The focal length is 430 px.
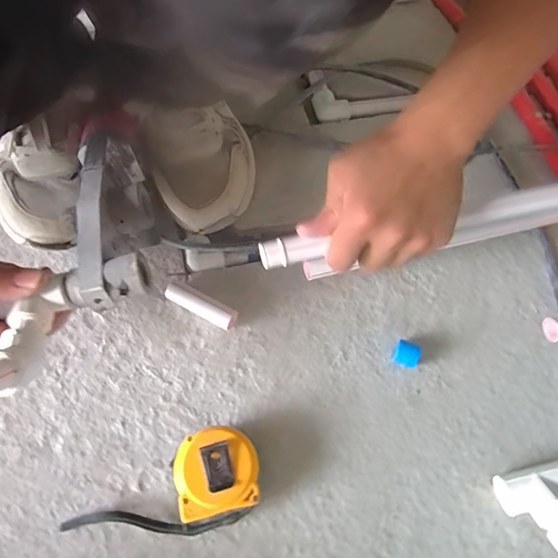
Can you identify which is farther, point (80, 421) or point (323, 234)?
point (80, 421)

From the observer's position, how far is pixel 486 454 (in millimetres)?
379

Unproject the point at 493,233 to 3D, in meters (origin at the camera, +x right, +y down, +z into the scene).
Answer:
(0.199, -0.042, 0.404)

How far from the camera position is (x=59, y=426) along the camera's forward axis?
37.5 cm

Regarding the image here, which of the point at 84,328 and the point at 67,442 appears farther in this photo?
the point at 84,328

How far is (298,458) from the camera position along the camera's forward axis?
372 millimetres

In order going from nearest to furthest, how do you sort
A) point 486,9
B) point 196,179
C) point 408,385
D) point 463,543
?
1. point 486,9
2. point 463,543
3. point 408,385
4. point 196,179

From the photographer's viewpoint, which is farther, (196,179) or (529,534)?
(196,179)

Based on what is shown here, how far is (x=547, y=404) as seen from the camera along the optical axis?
0.401 metres

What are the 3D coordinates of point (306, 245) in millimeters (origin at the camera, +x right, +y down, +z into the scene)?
(22, -27, 344)

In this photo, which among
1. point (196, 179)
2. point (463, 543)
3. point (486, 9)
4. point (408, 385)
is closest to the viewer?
point (486, 9)

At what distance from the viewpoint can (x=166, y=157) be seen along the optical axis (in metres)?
0.447

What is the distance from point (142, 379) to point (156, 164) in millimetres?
214

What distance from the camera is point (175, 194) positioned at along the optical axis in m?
0.442

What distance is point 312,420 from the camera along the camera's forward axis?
0.386m

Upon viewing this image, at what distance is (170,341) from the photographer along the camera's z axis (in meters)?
0.413

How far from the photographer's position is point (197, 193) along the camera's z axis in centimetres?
44.2

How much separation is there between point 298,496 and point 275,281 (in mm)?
201

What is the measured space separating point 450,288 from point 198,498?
1.023 ft

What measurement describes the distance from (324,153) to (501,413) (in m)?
0.334

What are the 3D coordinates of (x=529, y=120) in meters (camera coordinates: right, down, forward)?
(0.315, -0.199, 0.545)

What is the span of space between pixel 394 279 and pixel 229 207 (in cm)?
18.7

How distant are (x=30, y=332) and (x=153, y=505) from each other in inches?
6.65
